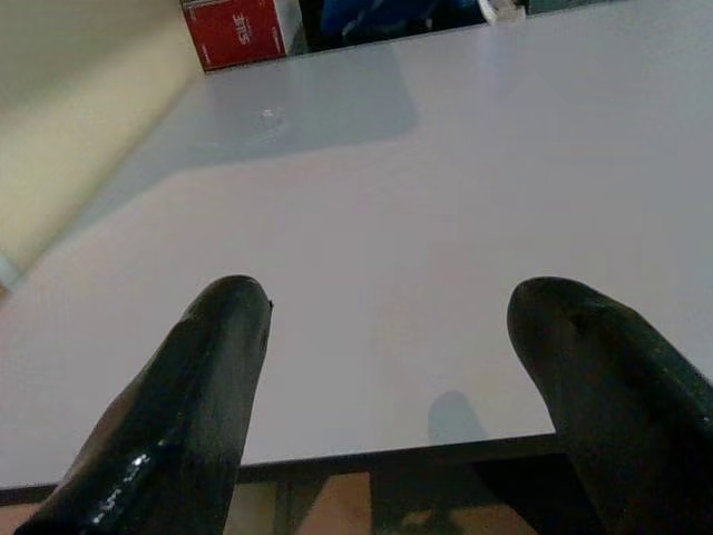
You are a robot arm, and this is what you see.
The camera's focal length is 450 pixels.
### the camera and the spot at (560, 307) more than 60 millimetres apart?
yes

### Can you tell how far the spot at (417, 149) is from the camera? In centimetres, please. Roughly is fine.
About 35 centimetres from the camera.

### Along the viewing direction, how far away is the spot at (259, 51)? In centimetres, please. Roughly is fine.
Approximately 66 centimetres.

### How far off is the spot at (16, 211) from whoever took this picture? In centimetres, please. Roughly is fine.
It's roughly 33 centimetres from the lens.

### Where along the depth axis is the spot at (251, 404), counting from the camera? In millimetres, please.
About 90 millimetres from the camera.

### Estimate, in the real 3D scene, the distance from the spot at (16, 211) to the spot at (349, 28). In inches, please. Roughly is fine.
I'd say 22 inches.

